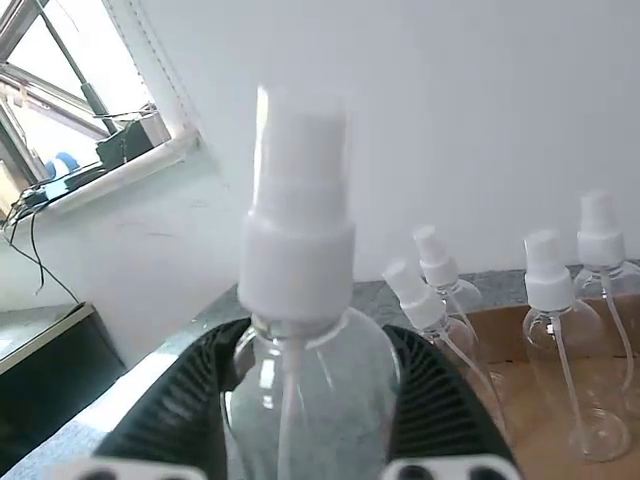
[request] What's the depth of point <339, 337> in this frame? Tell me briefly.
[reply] Roughly 102 mm.
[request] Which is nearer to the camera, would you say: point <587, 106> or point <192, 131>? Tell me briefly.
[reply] Should be point <587, 106>.
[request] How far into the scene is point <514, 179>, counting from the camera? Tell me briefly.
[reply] Looks like 538 mm.
